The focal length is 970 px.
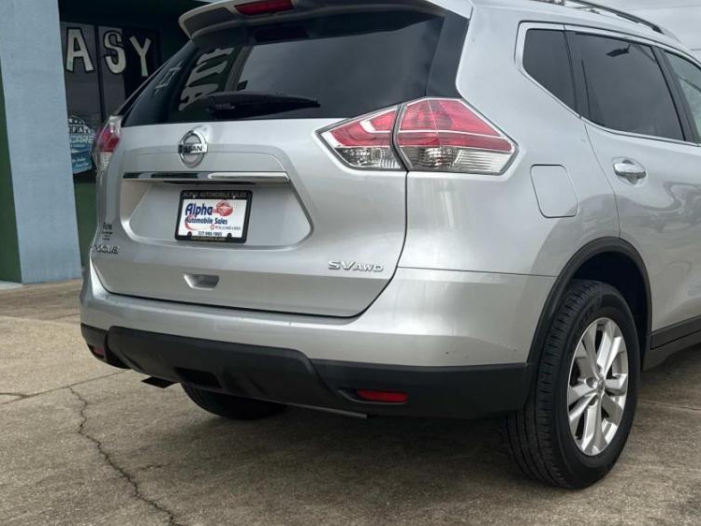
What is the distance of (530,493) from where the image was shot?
3.56 meters

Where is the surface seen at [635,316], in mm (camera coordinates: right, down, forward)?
(1195, 224, 3975)

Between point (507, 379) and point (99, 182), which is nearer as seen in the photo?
point (507, 379)

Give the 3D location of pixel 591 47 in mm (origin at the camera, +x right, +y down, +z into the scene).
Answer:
(990, -885, 3980)

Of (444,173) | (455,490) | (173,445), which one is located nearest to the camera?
(444,173)

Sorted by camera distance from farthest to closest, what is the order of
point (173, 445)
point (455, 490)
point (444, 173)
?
point (173, 445) → point (455, 490) → point (444, 173)

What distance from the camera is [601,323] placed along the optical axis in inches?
141

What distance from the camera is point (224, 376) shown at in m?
3.26

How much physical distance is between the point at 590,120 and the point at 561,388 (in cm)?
108

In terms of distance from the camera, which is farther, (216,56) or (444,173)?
(216,56)

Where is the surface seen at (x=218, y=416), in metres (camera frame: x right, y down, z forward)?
(-0.64, 0.75, 4.76)

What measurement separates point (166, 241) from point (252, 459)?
1115 mm

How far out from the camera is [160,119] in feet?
12.1

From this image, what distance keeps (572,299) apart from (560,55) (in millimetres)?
980

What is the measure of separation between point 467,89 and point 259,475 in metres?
1.77

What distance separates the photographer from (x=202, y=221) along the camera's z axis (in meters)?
3.41

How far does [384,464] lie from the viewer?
3962mm

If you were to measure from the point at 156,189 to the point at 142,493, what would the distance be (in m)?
1.18

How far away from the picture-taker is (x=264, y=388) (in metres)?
3.19

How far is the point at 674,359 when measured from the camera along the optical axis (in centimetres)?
580

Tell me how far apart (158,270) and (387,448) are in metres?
1.32

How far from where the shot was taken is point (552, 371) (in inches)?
128

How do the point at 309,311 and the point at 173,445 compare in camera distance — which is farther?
the point at 173,445
